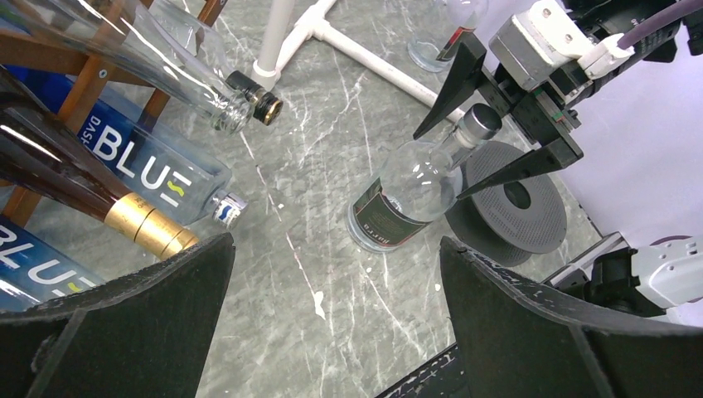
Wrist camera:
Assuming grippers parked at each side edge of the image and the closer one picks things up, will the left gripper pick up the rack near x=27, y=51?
yes
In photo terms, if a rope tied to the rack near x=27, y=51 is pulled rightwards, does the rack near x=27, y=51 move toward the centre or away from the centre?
toward the centre
